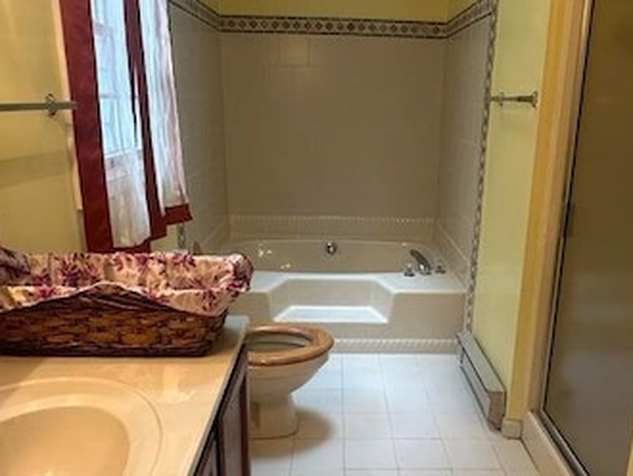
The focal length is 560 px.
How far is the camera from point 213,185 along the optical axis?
3544 mm

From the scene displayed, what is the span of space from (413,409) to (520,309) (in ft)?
2.31

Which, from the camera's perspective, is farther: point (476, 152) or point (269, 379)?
point (476, 152)

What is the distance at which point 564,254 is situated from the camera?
199 cm

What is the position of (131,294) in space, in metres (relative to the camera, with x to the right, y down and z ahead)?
(-0.34, 0.11, 1.08)

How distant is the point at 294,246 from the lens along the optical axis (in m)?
3.86

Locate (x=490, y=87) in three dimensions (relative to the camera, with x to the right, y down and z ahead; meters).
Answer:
(0.83, -0.71, 2.62)

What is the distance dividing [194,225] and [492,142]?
159 cm

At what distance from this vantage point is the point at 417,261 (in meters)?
3.49

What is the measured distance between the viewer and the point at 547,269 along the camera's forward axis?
2063 mm

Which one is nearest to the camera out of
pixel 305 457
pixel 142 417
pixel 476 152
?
pixel 142 417

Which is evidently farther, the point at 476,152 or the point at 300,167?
the point at 300,167

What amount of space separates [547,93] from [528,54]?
231 mm

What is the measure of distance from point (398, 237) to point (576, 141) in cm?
211

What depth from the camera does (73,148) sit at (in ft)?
5.35

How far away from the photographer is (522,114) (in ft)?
7.05

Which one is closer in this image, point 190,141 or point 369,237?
point 190,141

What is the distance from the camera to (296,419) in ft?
7.73

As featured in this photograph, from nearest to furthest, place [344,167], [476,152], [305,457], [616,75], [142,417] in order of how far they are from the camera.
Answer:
[142,417]
[616,75]
[305,457]
[476,152]
[344,167]

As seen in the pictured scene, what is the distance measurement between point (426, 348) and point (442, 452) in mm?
898

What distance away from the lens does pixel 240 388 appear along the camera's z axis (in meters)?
1.29

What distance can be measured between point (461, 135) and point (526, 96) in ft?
3.80

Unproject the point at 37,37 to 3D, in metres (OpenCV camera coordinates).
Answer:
(-0.69, -0.50, 1.49)
